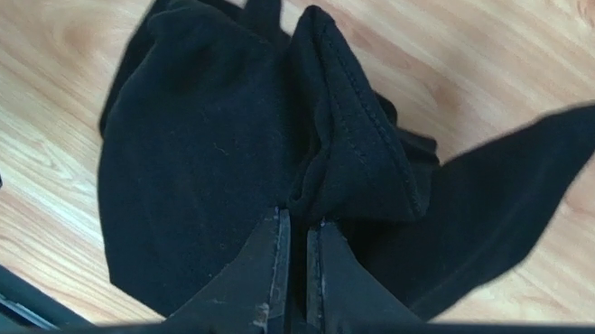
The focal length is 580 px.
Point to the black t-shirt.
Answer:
[195, 157]

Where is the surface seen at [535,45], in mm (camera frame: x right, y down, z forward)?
(155, -79, 374)

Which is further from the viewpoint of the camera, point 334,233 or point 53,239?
point 53,239

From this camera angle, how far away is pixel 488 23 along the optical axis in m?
0.37

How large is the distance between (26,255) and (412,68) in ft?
0.96

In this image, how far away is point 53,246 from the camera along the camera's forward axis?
40.5 centimetres

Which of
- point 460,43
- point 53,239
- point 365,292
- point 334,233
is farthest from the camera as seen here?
point 53,239

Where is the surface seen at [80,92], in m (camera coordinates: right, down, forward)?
(-0.146, -0.050, 0.392)

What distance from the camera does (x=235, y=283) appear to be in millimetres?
95

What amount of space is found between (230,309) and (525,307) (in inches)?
14.06

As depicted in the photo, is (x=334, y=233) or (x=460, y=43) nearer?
(x=334, y=233)

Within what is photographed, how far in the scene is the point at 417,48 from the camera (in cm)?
37.8

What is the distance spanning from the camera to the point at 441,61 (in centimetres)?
37.8

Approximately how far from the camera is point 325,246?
0.11 meters

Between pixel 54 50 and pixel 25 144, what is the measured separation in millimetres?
68

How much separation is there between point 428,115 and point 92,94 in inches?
8.85

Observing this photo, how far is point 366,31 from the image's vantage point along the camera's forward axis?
0.38 metres

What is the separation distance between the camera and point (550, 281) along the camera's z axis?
39.0 cm
